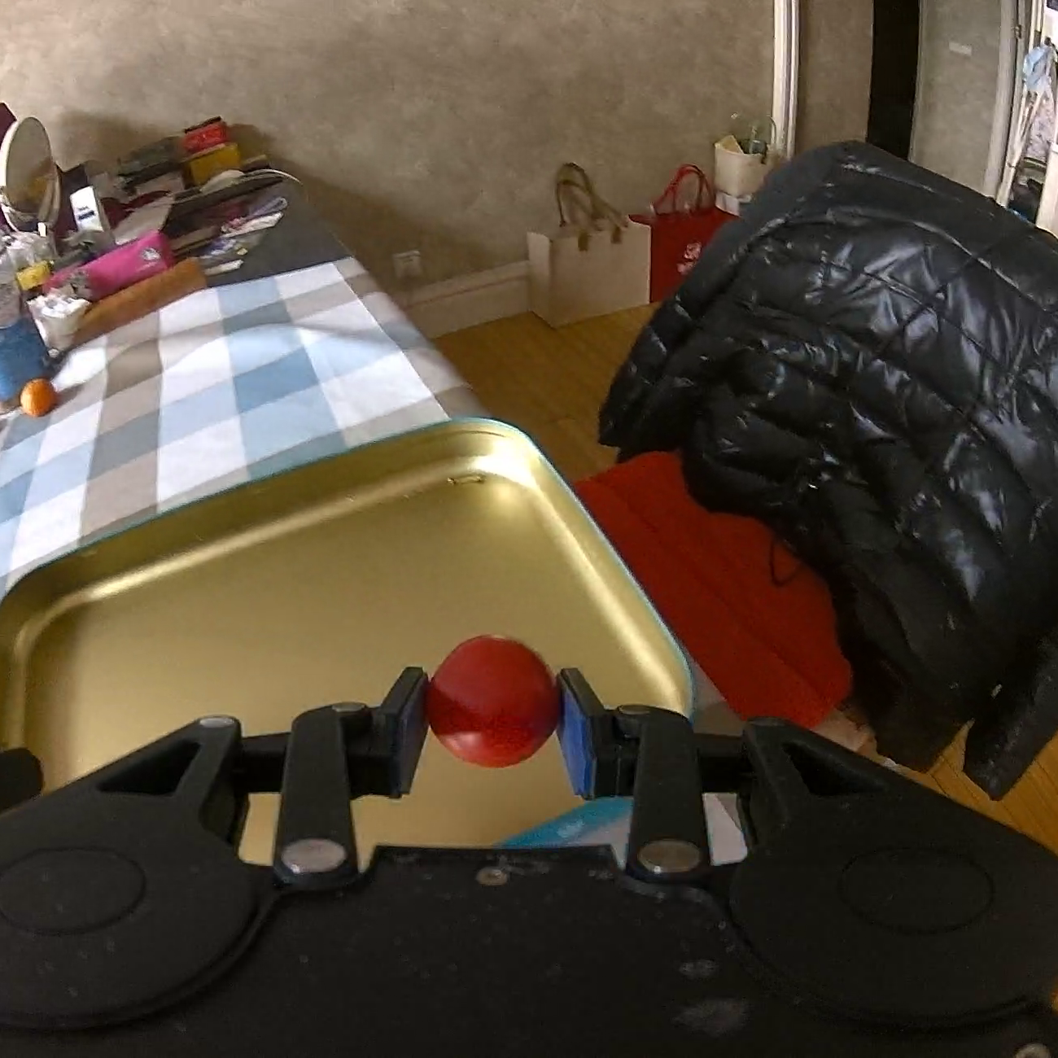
1. How much is the width of the small red tomato? A rough figure will do.
I'd put it at 28 millimetres.
2. From this vantage point, how far off is the black puffer jacket? A rough figure will do.
About 512 millimetres from the camera.
3. Could you estimate how far the small red tomato is from the camera? A rough figure will do.
Approximately 119 millimetres.
4. Give me the direct distance from the black puffer jacket at pixel (888, 424) to the small red tomato at pixel (492, 707). A rough figure will do.
~575 millimetres
